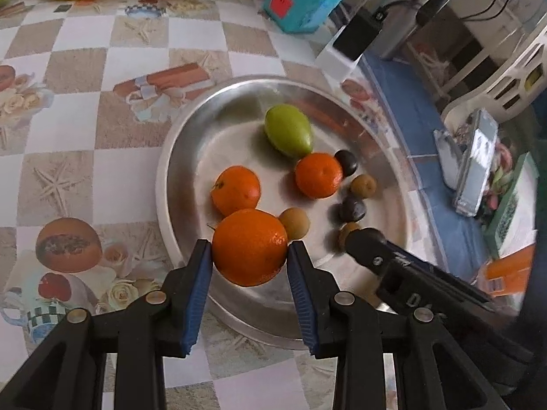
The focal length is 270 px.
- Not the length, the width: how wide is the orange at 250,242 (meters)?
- About 0.032 m across.
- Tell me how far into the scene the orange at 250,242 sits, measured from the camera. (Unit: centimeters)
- About 10.5 cm.
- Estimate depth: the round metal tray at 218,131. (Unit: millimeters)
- About 229 mm.
